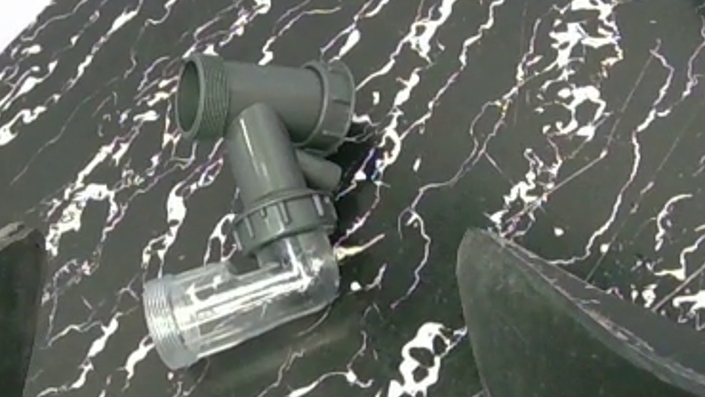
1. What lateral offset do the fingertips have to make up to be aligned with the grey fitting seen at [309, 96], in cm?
4.1 to the right
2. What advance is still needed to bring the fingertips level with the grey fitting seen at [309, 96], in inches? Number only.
10.5
